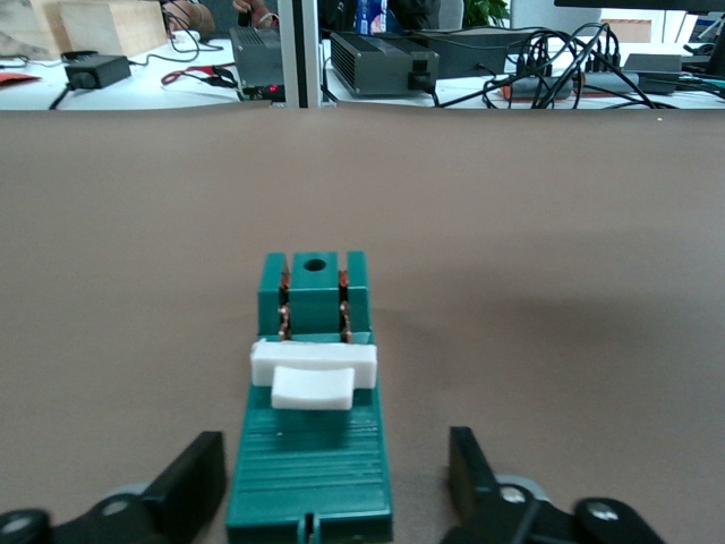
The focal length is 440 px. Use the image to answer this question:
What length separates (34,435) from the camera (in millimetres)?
157

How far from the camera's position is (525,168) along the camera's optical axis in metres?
0.38

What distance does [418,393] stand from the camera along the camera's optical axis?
17.6 centimetres

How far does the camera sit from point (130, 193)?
326 millimetres

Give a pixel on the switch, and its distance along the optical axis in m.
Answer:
(312, 452), 0.120 m

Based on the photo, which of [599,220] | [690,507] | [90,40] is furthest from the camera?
[90,40]

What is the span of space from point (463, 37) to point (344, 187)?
0.52 m

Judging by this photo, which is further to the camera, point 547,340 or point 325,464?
point 547,340

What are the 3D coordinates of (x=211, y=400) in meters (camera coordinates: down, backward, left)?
(0.048, -0.171, 0.061)

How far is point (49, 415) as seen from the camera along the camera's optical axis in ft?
0.54

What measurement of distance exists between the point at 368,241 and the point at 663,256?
0.18 m

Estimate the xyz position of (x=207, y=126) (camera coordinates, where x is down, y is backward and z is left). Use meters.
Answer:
(-0.159, -0.461, 0.167)

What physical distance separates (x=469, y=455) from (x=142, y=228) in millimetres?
248

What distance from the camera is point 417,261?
255 millimetres

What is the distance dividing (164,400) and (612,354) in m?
0.19

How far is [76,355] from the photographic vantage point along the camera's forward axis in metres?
0.19

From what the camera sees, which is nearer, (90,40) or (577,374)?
(577,374)

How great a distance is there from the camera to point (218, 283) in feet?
0.77
